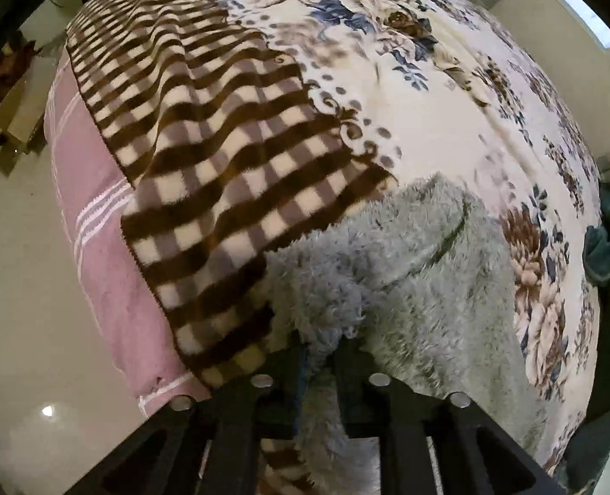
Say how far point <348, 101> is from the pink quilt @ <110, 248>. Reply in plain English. They're about 22.0 cm apart.
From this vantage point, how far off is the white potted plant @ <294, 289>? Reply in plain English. I don't see any white potted plant in this image.
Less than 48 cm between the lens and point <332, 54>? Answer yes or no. Yes
